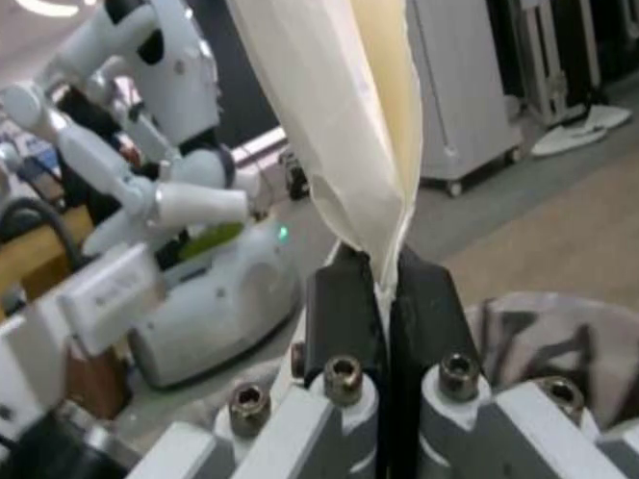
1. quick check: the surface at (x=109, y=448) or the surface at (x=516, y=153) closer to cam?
The surface at (x=109, y=448).
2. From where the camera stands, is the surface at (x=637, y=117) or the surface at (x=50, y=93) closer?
The surface at (x=50, y=93).
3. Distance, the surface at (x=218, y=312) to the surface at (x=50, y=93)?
67 cm.
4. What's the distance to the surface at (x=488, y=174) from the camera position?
198 cm.
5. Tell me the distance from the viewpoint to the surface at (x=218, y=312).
143 cm.
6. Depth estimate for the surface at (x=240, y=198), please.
144 cm.
